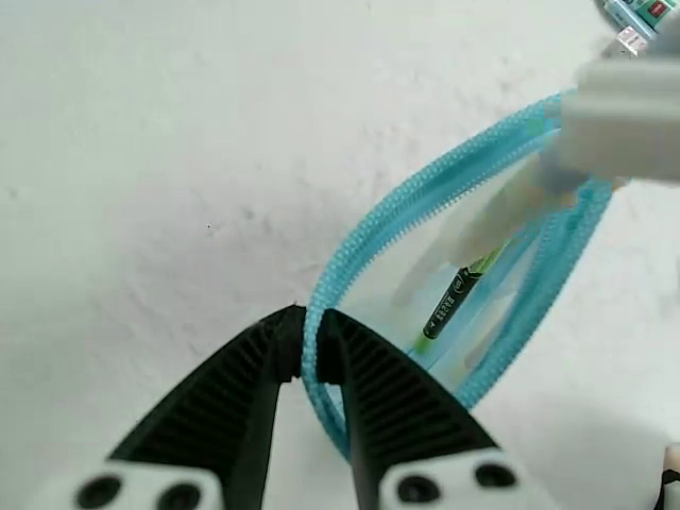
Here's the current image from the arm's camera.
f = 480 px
In the real scene, the surface at <469, 94> and the surface at <546, 364> are separated by 18.1 centimeters, point to point.
The surface at <64, 302> lies at roughly 31.9 centimeters from the camera.
The camera's distance to the surface at <469, 94> comes out to 32.2 centimeters.
Looking through the camera, the surface at <9, 346> is about 31.7 centimeters away.
From the surface at <67, 309> to the surface at <222, 428> it is 27.9 centimeters.
The depth at the surface at <67, 309> is 31.8 centimeters.
